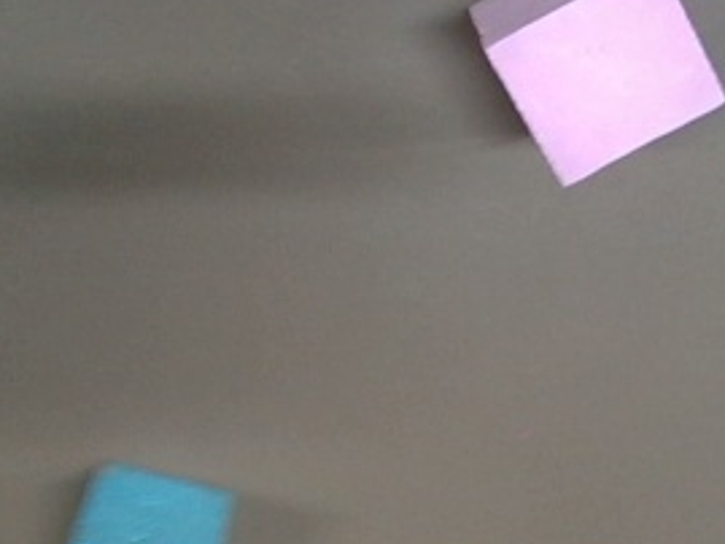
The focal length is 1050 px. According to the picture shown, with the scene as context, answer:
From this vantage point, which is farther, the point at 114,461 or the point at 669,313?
the point at 114,461

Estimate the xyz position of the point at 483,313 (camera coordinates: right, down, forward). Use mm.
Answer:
(53, 18, 455)

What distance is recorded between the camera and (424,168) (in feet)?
1.394

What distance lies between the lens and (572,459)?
0.491 metres

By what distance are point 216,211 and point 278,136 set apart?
4.3cm

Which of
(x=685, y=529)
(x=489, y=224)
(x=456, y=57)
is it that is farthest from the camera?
(x=685, y=529)

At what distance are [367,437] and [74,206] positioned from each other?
16.8cm

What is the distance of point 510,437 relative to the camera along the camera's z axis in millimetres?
486

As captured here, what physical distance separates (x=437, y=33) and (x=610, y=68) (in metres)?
0.080

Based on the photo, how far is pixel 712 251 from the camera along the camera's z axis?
441mm

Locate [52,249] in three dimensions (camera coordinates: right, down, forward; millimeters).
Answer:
(-130, -10, 444)

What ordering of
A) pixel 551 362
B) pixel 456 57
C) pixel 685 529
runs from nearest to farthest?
1. pixel 456 57
2. pixel 551 362
3. pixel 685 529

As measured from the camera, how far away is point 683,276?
44.6cm

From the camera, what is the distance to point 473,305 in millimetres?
454

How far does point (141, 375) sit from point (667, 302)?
0.235m

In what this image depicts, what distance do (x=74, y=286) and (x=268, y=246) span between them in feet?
0.282

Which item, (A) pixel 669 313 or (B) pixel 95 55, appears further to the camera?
(A) pixel 669 313

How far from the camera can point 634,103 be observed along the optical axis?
35.1 centimetres

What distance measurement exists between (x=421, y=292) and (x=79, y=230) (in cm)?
14.6

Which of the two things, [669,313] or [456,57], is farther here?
[669,313]

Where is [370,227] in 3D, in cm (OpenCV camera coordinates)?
(0.4, -1.9, 43.7)

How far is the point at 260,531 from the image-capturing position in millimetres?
513

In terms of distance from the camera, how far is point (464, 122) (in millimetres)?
416
